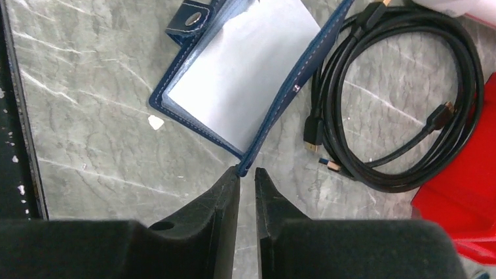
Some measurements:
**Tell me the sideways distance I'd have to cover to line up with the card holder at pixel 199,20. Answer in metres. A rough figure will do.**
Looks like 0.03 m to the left.

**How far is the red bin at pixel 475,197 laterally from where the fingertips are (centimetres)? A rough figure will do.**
Looks like 18 cm to the right.

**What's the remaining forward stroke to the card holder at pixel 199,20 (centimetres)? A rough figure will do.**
Roughly 8 cm.

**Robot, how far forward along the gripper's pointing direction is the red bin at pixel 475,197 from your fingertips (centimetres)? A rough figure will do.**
Still 3 cm.

